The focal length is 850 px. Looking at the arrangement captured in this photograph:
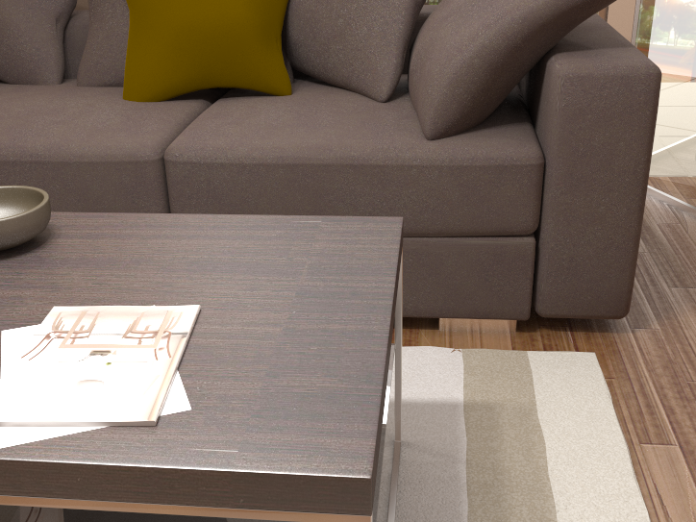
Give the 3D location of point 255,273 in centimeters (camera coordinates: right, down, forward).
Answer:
(-16, 2, 150)

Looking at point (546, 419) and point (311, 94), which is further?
point (311, 94)

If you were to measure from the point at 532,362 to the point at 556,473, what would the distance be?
488 mm

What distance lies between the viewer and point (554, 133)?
86.7 inches

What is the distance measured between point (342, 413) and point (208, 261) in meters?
0.56

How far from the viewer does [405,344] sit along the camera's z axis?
94.6 inches

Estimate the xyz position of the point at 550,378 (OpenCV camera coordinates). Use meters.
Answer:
(0.53, 0.31, 2.22)

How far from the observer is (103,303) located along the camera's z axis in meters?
1.40

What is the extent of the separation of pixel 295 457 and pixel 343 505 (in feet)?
0.26

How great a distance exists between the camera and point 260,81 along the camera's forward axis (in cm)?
275

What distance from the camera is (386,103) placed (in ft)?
8.44

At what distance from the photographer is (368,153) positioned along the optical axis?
7.42 feet

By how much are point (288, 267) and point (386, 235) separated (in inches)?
9.2

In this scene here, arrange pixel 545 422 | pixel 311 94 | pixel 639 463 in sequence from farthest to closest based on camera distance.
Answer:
pixel 311 94, pixel 545 422, pixel 639 463

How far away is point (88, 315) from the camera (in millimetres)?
1345

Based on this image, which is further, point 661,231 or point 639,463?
point 661,231

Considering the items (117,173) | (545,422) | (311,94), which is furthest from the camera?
(311,94)

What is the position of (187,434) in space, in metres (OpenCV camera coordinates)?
(-0.20, 0.22, 1.05)

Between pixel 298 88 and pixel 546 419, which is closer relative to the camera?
pixel 546 419

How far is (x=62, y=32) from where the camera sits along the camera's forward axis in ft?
10.4

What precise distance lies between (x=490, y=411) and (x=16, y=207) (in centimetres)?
118

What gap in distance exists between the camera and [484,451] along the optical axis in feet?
6.30

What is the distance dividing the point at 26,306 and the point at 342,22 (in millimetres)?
1592
